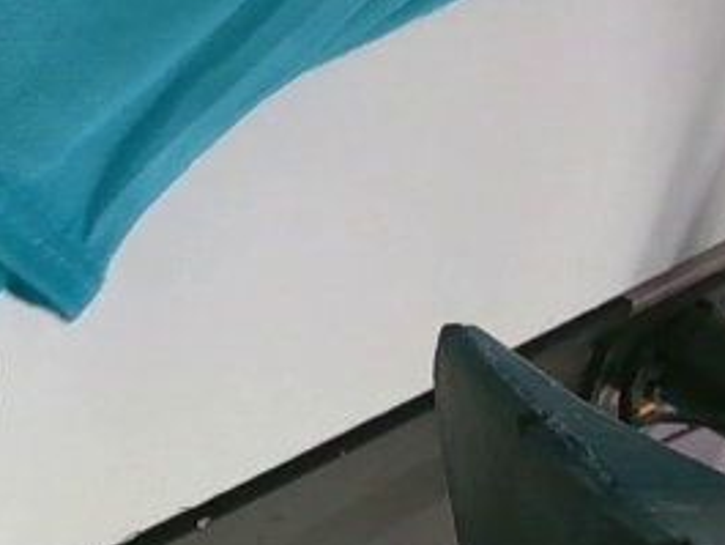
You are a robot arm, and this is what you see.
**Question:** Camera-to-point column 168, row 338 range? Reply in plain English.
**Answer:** From the look of it, point column 168, row 338 is 31.5 cm from the camera.

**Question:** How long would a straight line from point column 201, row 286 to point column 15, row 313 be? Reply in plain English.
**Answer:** A string stretched from point column 201, row 286 to point column 15, row 313 would measure 6.6 cm.

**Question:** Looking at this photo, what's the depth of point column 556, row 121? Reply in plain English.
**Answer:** Point column 556, row 121 appears at a camera distance of 43.9 cm.

